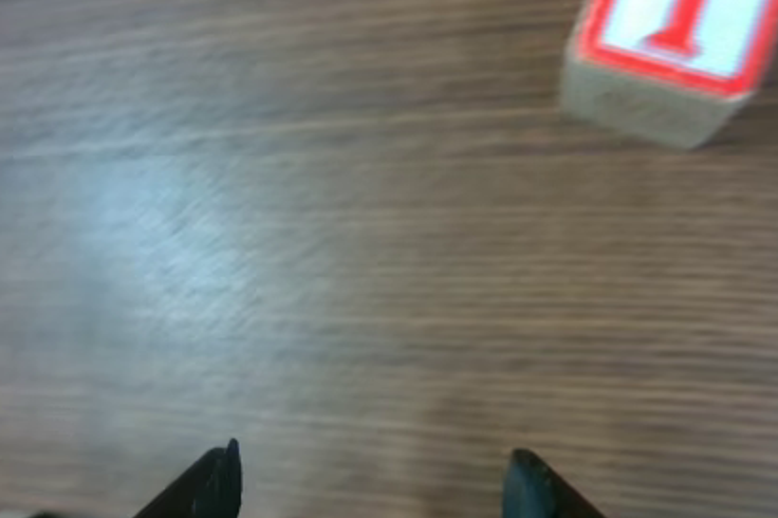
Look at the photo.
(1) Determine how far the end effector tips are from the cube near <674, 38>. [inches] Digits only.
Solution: 3.5
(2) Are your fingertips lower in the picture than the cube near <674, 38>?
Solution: yes
